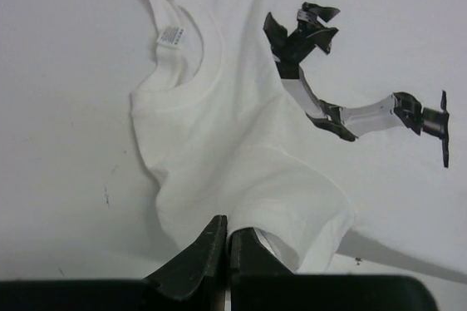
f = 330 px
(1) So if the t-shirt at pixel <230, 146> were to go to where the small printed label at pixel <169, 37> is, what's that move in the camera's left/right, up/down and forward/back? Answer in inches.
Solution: 2.8 inches to the left, 5.0 inches up and 0.5 inches forward
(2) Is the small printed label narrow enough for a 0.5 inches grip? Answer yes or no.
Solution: No
